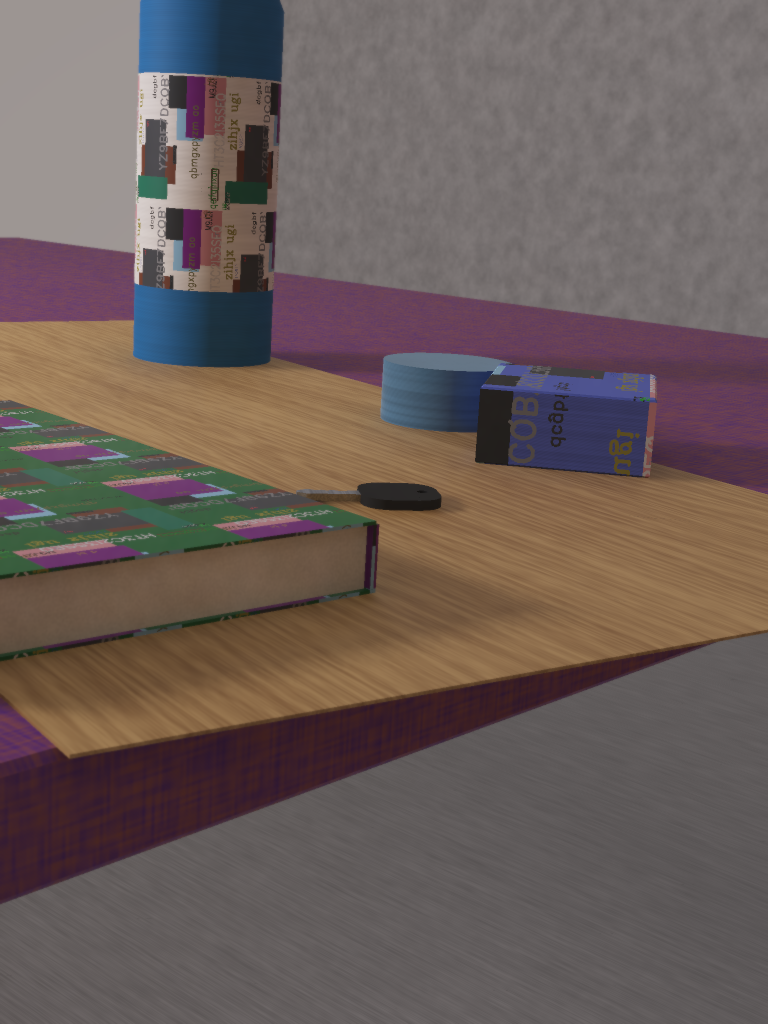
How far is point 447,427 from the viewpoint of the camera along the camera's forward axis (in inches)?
26.03

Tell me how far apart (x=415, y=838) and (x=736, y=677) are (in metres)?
0.91

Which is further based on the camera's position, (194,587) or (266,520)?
(266,520)

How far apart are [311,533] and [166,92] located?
46.1 centimetres

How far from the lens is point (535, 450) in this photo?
0.59 metres

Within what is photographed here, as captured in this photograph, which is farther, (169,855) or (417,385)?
(169,855)

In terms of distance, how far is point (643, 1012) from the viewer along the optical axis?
1.57m

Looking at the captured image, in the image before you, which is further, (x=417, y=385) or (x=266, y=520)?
(x=417, y=385)

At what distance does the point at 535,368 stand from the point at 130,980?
1125 mm

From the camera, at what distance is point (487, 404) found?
23.24 inches

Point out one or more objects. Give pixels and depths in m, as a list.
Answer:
- box (567, 420): 0.586 m

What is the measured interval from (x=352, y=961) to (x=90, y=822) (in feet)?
4.60

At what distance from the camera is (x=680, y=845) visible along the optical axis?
197.0 cm

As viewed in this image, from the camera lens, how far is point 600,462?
1.928 ft

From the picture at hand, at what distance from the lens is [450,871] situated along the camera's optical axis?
1861 mm

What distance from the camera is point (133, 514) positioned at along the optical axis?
1.306 ft

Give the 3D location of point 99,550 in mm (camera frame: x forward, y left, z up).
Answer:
(361, 67, -9)

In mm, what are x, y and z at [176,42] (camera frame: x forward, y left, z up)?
(778, 106, 239)
